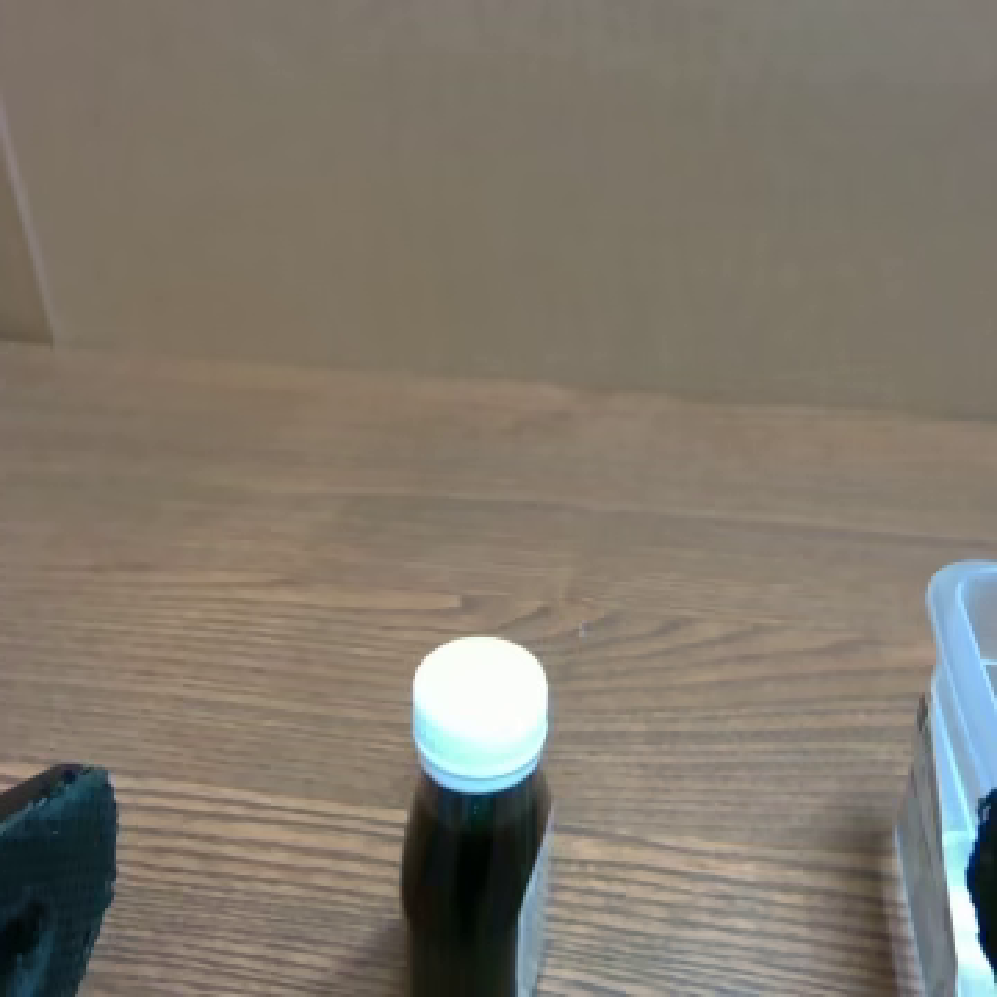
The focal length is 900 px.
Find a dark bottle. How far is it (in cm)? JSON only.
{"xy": [477, 818], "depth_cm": 18.4}
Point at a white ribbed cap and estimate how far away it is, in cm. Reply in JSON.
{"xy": [477, 679], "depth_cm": 19.2}
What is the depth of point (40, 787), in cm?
8.5
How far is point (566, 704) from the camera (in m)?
0.348
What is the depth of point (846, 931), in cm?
27.0
